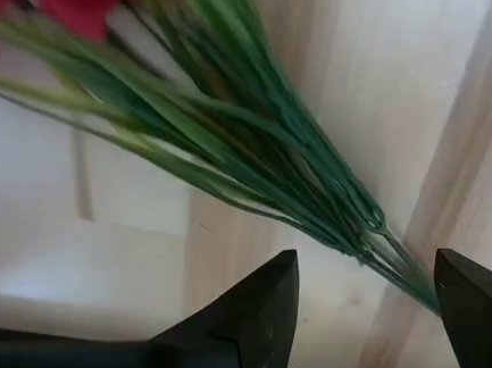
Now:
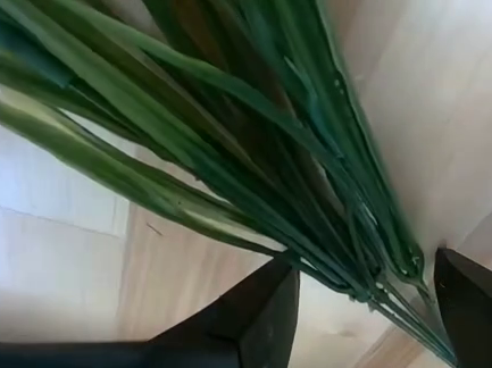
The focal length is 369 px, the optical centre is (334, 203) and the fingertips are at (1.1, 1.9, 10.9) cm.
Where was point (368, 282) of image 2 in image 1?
[354, 242]
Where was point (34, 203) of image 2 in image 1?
[132, 217]
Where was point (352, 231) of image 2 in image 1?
[333, 202]
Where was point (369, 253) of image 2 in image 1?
[348, 218]
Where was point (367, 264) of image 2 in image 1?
[350, 228]
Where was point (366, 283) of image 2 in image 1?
[350, 243]
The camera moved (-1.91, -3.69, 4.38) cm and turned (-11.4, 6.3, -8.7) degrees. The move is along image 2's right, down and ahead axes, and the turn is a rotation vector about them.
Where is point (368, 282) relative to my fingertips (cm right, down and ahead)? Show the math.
Same point in image 1: (354, 242)
Lens distortion: small
With the camera's turn undone = (354, 242) rotated by (11.4, -6.3, 8.7) degrees = (313, 168)
Shift in y = 168 − 282 = -114 px
Pixels from centre = 168 − 203 = -35 px
Depth = (focal length × move down − pixels from centre × move ahead) ÷ shift = (369 × (-3.69) − (-35) × 4.38) ÷ (-114) = (-1361.61 − (-153.3)) ÷ (-114) = -1208.31 ÷ (-114) = 10.6 cm
Right of the camera = (x − centre x) × depth ÷ focal length = (368 − 334) × 10.6 ÷ 369 = 1.0 cm
Down from the camera = (y − centre y) × depth ÷ focal length = (282 − 203) × 10.6 ÷ 369 = 2.3 cm
From the fingertips = (right, down, depth) − fingertips = (1.0, 2.3, 10.6) − (1.1, 1.9, 10.9) = (-0.1, 0.4, -0.3) cm
Is that point where the fingertips would close? yes
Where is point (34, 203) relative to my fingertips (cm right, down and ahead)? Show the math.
Same point in image 1: (132, 217)
Lens distortion: small
With the camera's turn undone = (132, 217) rotated by (11.4, -6.3, 8.7) degrees = (77, 104)
Shift in y = 104 − 203 = -99 px
Pixels from centre = 104 − 203 = -99 px
Depth = (focal length × move down − pixels from centre × move ahead) ÷ shift = (369 × (-3.69) − (-99) × 4.38) ÷ (-99) = (-1361.61 − (-433.62)) ÷ (-99) = -927.99 ÷ (-99) = 9.4 cm
Right of the camera = (x − centre x) × depth ÷ focal length = (34 − 334) × 9.4 ÷ 369 = -7.6 cm
Down from the camera = (y − centre y) × depth ÷ focal length = (203 − 203) × 9.4 ÷ 369 = 0.0 cm
From the fingertips = (right, down, depth) − fingertips = (-7.6, 0.0, 9.4) − (1.1, 1.9, 10.9) = (-8.7, -1.9, -1.5) cm
Is that point where the fingertips would close? no
